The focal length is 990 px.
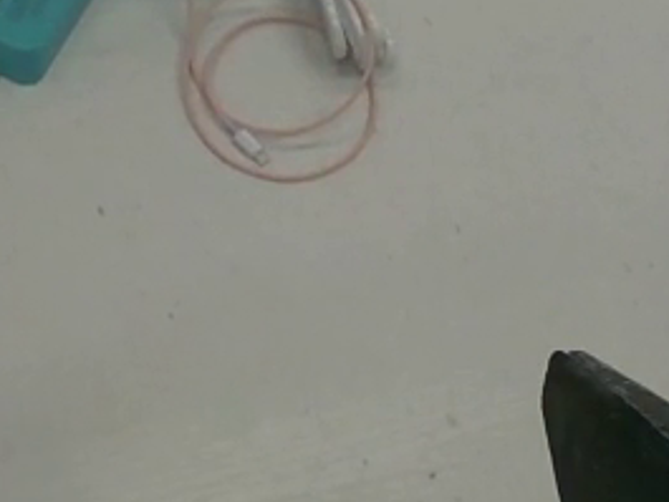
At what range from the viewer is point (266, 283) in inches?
19.32

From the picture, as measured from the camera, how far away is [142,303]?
0.469 m

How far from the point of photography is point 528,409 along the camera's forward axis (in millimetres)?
501

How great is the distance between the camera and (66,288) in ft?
1.517

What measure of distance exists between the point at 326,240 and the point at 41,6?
18.7 cm

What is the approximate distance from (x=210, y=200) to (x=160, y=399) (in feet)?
0.351

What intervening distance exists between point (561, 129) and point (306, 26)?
16.2cm

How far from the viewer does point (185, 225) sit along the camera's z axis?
49.2cm

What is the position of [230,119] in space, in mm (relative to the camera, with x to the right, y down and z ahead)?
(-56, -70, 522)

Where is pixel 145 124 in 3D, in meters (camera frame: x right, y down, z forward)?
(-0.099, -0.066, 0.510)

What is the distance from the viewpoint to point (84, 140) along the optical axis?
0.497 meters

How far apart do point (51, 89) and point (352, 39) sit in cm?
16.5

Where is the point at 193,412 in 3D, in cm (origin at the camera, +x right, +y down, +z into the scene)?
(-6.5, 7.4, 45.5)

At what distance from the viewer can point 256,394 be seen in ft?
1.531

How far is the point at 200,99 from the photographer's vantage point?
1.721ft

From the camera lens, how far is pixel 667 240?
1.867ft

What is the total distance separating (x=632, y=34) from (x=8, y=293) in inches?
16.40

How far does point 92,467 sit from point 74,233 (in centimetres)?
11.3
